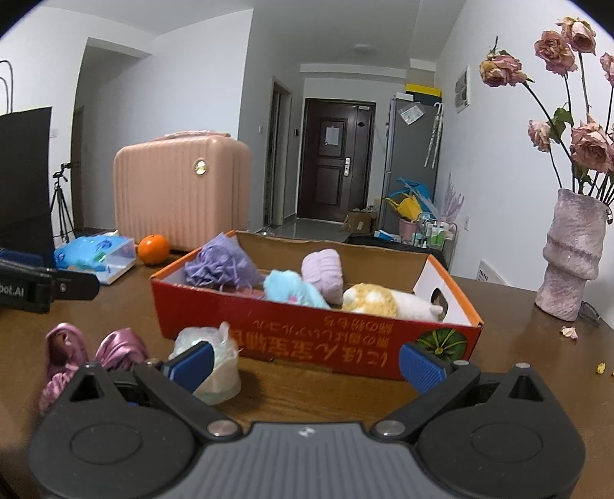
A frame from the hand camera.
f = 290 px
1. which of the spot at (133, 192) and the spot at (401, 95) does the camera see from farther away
spot at (401, 95)
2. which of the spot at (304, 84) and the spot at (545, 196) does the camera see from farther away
spot at (304, 84)
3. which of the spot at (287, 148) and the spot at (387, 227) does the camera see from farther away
spot at (287, 148)
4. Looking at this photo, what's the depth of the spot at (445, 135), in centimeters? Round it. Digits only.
227
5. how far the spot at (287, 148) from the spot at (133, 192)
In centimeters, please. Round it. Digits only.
377
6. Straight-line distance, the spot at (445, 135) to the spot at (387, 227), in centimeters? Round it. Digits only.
117
